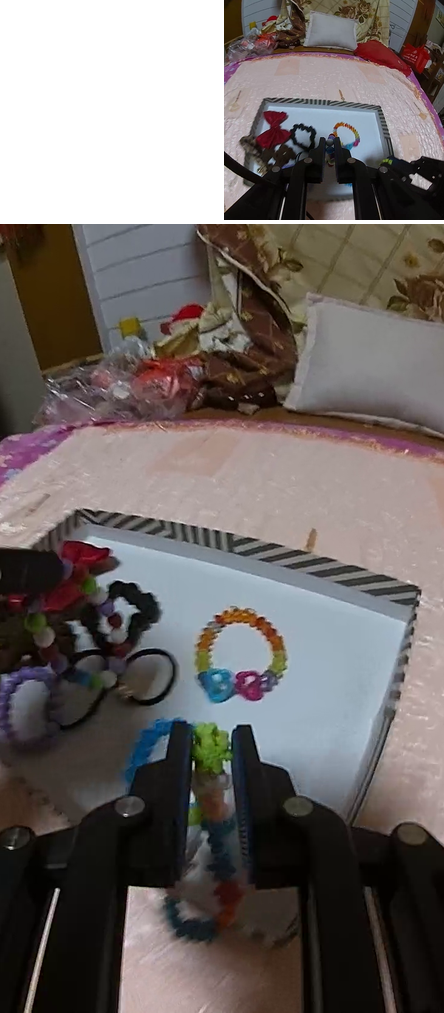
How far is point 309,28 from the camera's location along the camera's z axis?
23.70 inches

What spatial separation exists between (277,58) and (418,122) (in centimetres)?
71.1

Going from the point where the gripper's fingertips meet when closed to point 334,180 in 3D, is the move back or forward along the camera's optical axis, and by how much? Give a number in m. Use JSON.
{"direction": "forward", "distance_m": 0.051}

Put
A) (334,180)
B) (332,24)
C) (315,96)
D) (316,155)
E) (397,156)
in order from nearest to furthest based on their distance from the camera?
(316,155) < (334,180) < (397,156) < (315,96) < (332,24)

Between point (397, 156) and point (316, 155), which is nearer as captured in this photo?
point (316, 155)

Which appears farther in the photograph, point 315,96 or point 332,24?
point 332,24

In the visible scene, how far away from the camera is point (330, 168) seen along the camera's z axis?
0.640 ft

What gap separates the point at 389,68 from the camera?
491 millimetres

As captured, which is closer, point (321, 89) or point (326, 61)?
point (321, 89)

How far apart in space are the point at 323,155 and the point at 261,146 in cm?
16.9

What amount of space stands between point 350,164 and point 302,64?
17.33 inches

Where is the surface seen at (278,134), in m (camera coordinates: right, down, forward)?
(-0.120, 0.054, 0.198)

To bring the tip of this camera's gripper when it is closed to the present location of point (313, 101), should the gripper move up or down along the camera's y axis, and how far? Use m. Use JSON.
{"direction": "up", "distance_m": 0.060}

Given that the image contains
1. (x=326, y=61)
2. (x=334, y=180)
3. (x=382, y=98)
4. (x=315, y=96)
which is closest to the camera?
(x=334, y=180)

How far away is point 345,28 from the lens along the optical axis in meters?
0.639

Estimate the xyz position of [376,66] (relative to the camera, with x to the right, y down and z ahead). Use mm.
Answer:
(223, -229, 486)

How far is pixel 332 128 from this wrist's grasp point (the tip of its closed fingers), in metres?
0.123

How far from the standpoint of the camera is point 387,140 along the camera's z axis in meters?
0.230

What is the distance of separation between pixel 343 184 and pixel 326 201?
5.3 centimetres

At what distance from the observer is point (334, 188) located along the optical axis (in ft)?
0.561

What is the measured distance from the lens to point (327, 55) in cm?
50.5

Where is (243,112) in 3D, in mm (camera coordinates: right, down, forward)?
(-282, 3, 233)

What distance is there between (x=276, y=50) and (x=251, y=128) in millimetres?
665

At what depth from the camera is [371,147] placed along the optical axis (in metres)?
0.237

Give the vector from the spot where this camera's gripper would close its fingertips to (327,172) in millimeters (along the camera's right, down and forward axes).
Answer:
(-7, 92, 59)

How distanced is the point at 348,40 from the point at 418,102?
633 mm

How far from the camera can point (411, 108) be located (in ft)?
1.200
